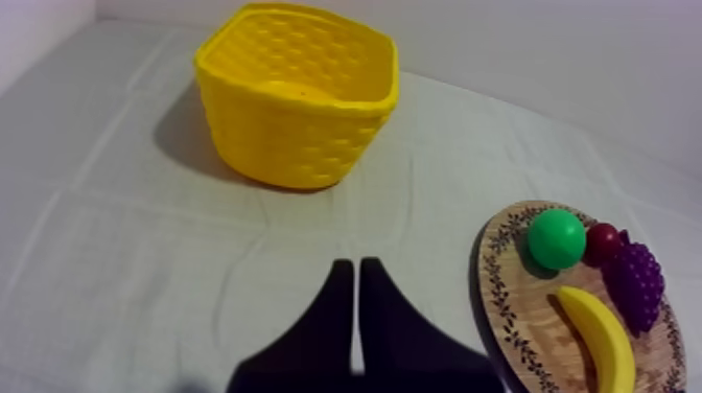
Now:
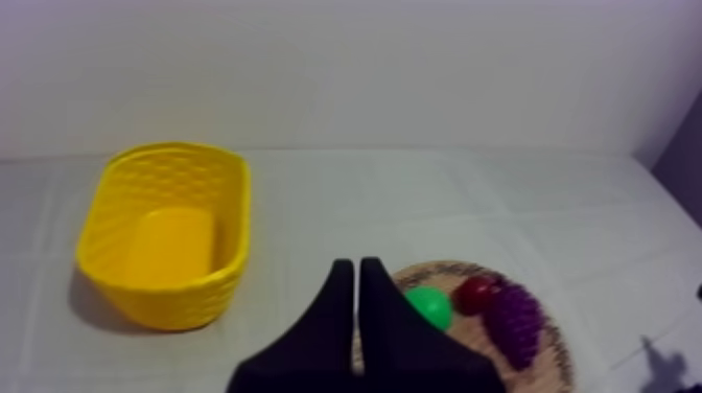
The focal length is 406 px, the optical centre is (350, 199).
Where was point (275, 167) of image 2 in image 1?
[404, 87]
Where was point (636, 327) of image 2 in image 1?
out of view
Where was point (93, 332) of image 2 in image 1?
[172, 170]
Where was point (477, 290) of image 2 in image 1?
[607, 236]
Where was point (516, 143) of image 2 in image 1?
[631, 139]
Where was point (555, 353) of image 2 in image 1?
[668, 330]
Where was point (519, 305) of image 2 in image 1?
[645, 262]
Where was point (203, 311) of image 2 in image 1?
[321, 162]
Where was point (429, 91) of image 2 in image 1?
[564, 54]
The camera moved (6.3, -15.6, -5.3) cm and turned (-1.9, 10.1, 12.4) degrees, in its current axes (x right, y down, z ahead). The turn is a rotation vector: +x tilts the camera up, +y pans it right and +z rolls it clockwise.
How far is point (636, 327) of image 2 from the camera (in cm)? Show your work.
In image 1: out of view, so can't triangulate
Estimated depth ≈ 57.3 cm
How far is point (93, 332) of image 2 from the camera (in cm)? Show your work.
In image 1: (172, 170)
Lens distortion: too large to triangulate
Estimated depth ≈ 39.7 cm
